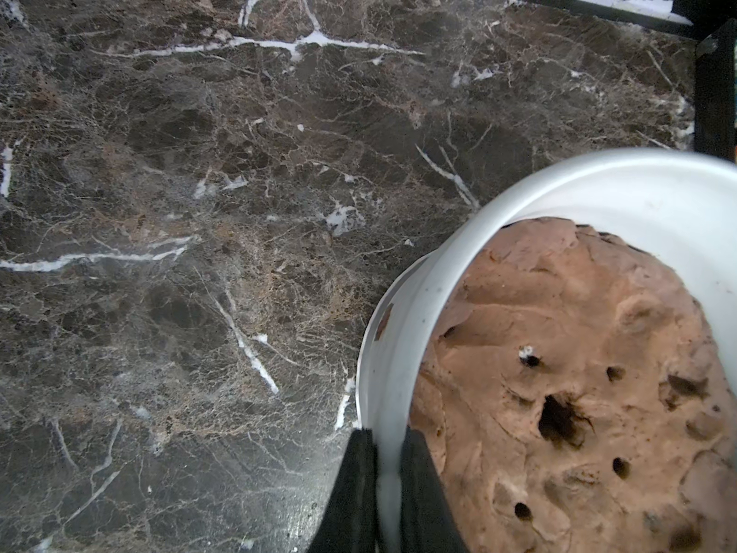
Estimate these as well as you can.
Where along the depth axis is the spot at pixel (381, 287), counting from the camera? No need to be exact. 10 inches.
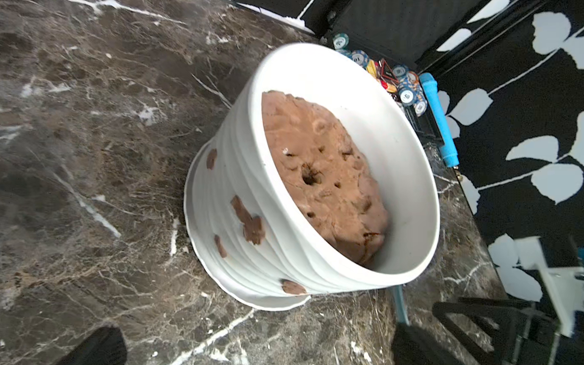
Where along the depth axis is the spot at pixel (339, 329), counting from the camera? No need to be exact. 15 inches.
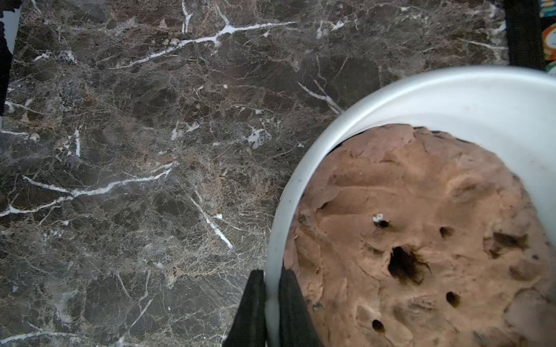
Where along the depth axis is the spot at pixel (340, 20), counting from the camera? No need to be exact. 11 inches.
